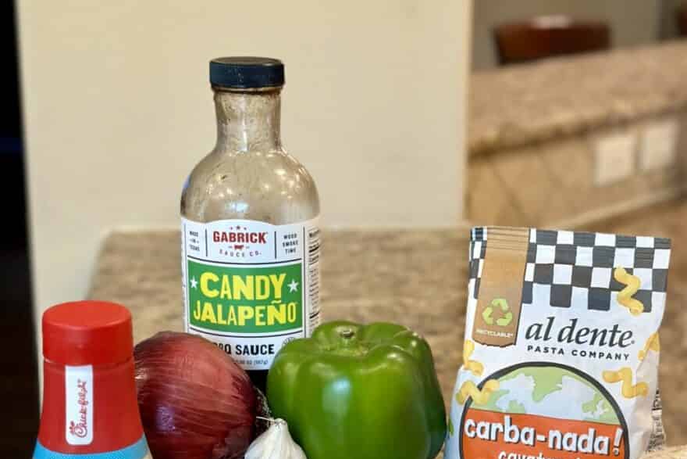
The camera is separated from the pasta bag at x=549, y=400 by 100.0 cm.
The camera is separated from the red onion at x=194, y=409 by 99.1 cm.
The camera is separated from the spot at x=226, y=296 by 104.6 cm.
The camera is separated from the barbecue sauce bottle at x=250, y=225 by 103.5 cm.
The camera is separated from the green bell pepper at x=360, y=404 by 101.4 cm.
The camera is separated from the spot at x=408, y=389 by 102.6 cm.
